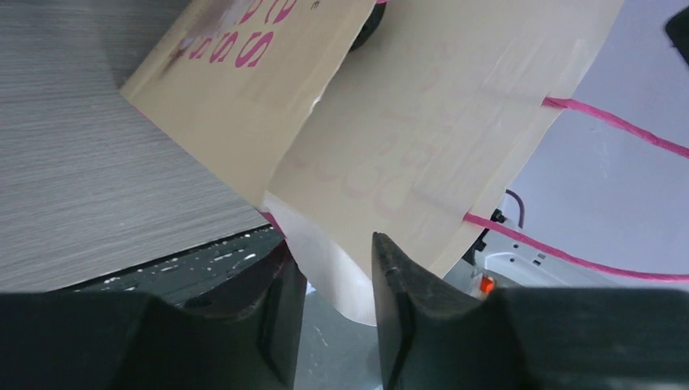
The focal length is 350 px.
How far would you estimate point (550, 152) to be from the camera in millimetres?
673

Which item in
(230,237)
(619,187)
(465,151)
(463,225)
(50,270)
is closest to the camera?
(463,225)

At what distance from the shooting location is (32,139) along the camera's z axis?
0.264 m

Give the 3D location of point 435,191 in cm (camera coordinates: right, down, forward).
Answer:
(5.0, -0.3, 19.3)

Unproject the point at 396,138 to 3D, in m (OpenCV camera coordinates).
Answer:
(0.035, -0.039, 0.231)

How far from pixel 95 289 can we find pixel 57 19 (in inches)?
9.14

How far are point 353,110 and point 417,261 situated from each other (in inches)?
5.62

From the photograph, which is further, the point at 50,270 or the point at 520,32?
the point at 50,270

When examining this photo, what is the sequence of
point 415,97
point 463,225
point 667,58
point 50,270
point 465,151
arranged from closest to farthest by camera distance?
point 463,225 < point 465,151 < point 415,97 < point 50,270 < point 667,58

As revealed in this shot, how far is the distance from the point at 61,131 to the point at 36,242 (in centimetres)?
9.7

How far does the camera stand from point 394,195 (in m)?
0.208

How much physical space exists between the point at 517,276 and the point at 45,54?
19.99 inches

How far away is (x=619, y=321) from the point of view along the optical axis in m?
0.032

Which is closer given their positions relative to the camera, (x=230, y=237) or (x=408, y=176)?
(x=408, y=176)

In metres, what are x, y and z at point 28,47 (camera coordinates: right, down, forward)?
(-0.223, -0.106, 0.246)

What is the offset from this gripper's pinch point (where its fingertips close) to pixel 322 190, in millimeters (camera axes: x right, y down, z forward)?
(-13, -22, 97)

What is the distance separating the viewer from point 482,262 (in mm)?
452

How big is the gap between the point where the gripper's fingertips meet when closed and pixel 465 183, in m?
0.079

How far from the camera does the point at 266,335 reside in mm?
78

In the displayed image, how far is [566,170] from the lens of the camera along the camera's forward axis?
65.8cm

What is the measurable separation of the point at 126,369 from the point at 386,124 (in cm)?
22.6

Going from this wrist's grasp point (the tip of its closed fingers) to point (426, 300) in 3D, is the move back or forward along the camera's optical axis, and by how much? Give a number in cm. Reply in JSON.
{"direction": "back", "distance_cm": 7.3}

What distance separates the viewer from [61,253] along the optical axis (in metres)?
0.303

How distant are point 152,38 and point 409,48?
0.210 meters

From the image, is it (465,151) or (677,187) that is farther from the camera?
(677,187)

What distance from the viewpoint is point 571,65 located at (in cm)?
18.5

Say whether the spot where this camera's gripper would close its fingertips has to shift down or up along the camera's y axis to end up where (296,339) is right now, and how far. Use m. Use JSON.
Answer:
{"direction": "down", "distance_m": 0.034}
